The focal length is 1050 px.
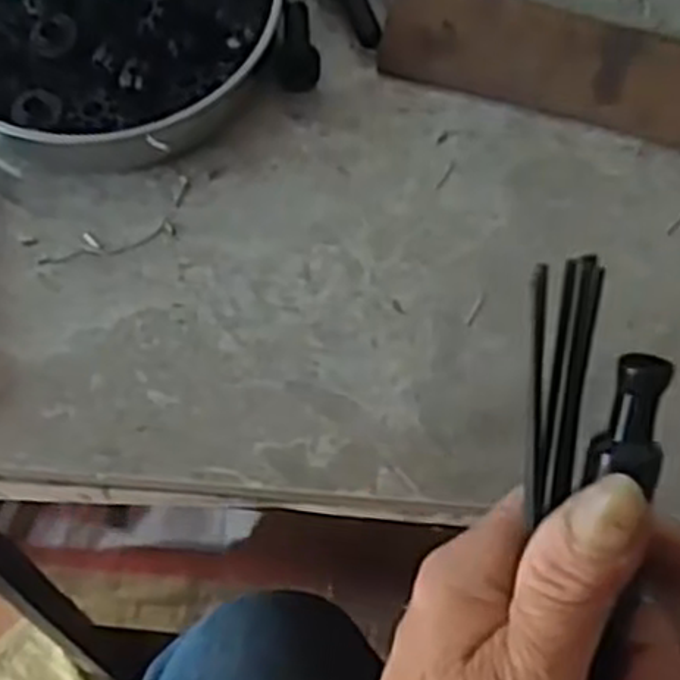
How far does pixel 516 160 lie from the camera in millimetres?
420

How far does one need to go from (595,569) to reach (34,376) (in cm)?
21.6

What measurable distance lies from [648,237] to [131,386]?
0.200m

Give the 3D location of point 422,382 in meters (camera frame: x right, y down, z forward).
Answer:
(0.029, 0.016, 0.371)

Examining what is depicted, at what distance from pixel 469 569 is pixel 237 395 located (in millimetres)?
132

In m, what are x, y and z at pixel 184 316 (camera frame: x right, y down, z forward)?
(-0.056, -0.008, 0.383)

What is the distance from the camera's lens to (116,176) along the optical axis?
1.363 ft

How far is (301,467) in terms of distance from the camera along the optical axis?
1.162 feet

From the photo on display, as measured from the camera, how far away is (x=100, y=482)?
1.167ft

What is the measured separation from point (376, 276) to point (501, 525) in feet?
0.473

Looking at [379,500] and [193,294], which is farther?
[193,294]

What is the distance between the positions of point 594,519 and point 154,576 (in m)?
0.970

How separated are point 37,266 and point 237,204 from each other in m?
0.078

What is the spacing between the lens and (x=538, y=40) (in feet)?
1.380

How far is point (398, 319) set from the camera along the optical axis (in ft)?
1.254

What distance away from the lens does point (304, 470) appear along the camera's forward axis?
354 millimetres

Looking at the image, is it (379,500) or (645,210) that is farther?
(645,210)

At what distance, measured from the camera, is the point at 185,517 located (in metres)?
1.124

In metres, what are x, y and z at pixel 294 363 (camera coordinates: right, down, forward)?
(-0.016, 0.009, 0.374)

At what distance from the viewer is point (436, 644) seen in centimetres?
25.5

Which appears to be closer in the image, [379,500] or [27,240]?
[379,500]
